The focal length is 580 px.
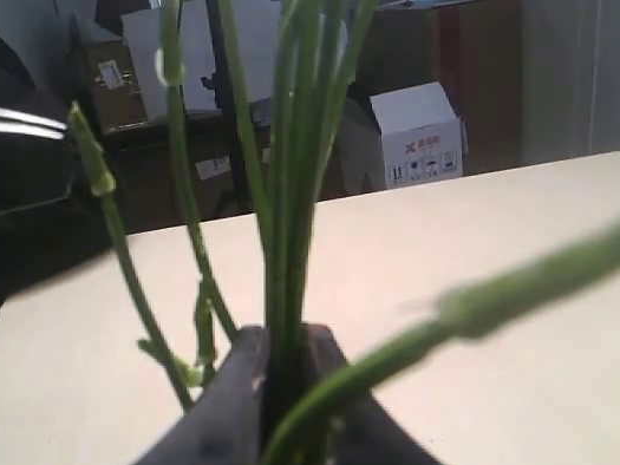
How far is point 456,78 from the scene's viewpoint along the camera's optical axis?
1.59 metres

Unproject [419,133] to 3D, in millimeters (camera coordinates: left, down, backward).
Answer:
(-265, -238, -1410)

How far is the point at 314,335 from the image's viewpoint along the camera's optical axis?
0.362ft

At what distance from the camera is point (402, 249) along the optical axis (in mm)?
542

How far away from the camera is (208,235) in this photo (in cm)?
61.4

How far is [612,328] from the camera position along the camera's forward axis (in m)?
0.40

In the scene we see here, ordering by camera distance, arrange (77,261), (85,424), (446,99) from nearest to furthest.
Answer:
(85,424)
(77,261)
(446,99)

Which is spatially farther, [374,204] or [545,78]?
[545,78]

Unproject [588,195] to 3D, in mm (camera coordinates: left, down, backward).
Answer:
(-297, -40, -638)

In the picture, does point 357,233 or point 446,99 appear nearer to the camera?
point 357,233

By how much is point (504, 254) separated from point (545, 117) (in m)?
1.25

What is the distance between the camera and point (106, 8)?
69.19 inches

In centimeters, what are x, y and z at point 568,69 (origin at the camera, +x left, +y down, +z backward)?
(-65.7, -41.7, -150.7)

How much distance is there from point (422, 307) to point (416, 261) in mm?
79

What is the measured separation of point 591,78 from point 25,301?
1.39 metres

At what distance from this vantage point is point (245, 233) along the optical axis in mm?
612

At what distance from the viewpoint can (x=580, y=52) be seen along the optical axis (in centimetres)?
145.6

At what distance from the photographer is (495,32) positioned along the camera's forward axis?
159.9cm

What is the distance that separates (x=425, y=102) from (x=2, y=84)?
1.06 m

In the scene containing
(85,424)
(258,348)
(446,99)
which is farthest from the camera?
(446,99)

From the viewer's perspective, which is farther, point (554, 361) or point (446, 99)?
point (446, 99)

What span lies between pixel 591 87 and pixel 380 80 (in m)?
0.60

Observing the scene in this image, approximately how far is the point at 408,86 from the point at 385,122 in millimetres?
334
